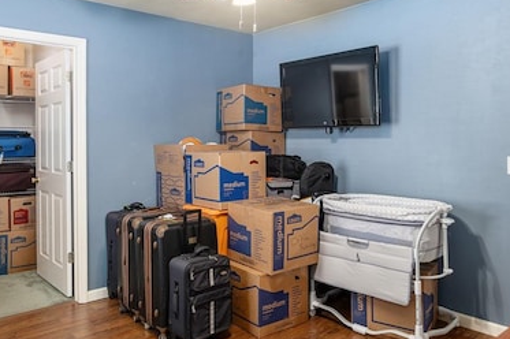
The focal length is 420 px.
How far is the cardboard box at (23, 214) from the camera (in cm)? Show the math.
Endpoints: (22, 195), (22, 228)
Physical span: about 33.9 cm
Apparent span = 228 - 195 = 33 px
Depth = focal length * physical span / apparent span = 420 * 33.9 / 33 = 431.5 cm
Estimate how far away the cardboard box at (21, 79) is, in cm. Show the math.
Endpoints: (21, 66), (21, 96)
Physical span: about 31.6 cm
Apparent span = 96 - 66 = 30 px
Depth = focal length * physical span / apparent span = 420 * 31.6 / 30 = 442.4 cm
